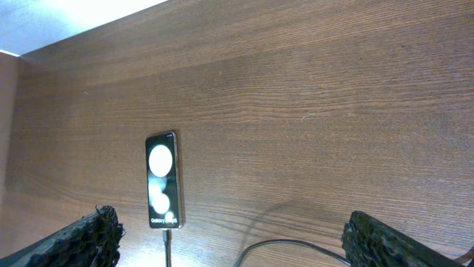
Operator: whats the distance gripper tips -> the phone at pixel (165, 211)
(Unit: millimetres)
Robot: 354 millimetres
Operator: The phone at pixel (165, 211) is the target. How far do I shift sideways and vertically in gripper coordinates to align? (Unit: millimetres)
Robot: left by 121 millimetres / down by 224 millimetres
